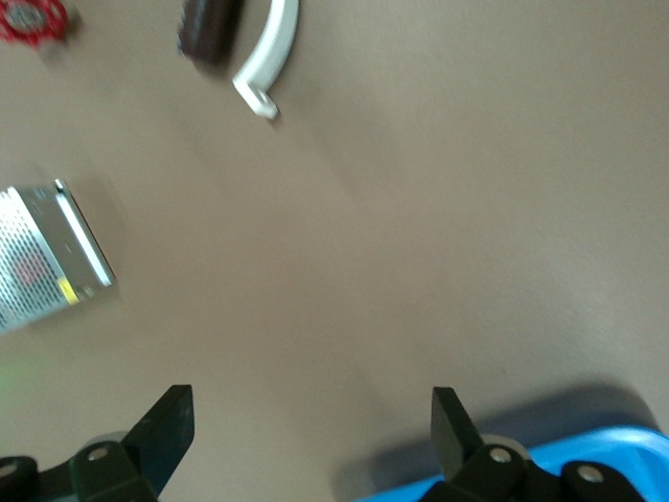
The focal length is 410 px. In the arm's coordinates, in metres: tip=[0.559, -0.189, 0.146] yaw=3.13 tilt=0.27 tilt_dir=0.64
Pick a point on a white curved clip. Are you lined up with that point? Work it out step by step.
White curved clip: pixel (266, 62)
Spot straight below the gripper: (367, 288)
Gap right in the picture ~ -0.063 m
Gap up in the picture ~ 0.158 m
Picture right, in the arm's axes = (cos(yaw), sin(yaw)) = (cos(3.13), sin(3.13)) = (-1.000, 0.012)
Picture up, in the arm's axes = (-sin(yaw), cos(yaw)) = (-0.012, -1.000)
Move = gap right * picture right + gap up * picture up = -0.063 * (-1.000, 0.012) + 0.158 * (-0.012, -1.000) = (0.061, -0.159) m
Target = tip + move = (0.559, -0.189) + (0.061, -0.159) = (0.620, -0.348) m
Distance to move = sqrt(0.061**2 + (-0.159)**2) = 0.170 m
Lined up (within 0.02 m)? 0.170 >= 0.02, so no
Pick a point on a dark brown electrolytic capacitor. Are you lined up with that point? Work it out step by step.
Dark brown electrolytic capacitor: pixel (205, 21)
Spot straight below the gripper: (367, 288)
Gap right in the picture ~ -0.101 m
Gap up in the picture ~ 0.185 m
Picture right, in the arm's axes = (cos(yaw), sin(yaw)) = (cos(3.13), sin(3.13)) = (-1.000, 0.012)
Picture up, in the arm's axes = (-sin(yaw), cos(yaw)) = (-0.012, -1.000)
Move = gap right * picture right + gap up * picture up = -0.101 * (-1.000, 0.012) + 0.185 * (-0.012, -1.000) = (0.099, -0.186) m
Target = tip + move = (0.559, -0.189) + (0.099, -0.186) = (0.658, -0.375) m
Distance to move = sqrt(0.099**2 + (-0.186)**2) = 0.211 m
Lined up (within 0.02 m)? 0.211 >= 0.02, so no
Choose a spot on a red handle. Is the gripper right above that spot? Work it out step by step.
Red handle: pixel (28, 21)
Spot straight below the gripper: (367, 288)
Gap right in the picture ~ -0.238 m
Gap up in the picture ~ 0.195 m
Picture right, in the arm's axes = (cos(yaw), sin(yaw)) = (cos(3.13), sin(3.13)) = (-1.000, 0.012)
Picture up, in the arm's axes = (-sin(yaw), cos(yaw)) = (-0.012, -1.000)
Move = gap right * picture right + gap up * picture up = -0.238 * (-1.000, 0.012) + 0.195 * (-0.012, -1.000) = (0.236, -0.198) m
Target = tip + move = (0.559, -0.189) + (0.236, -0.198) = (0.795, -0.387) m
Distance to move = sqrt(0.236**2 + (-0.198)**2) = 0.308 m
Lined up (within 0.02 m)? 0.308 >= 0.02, so no
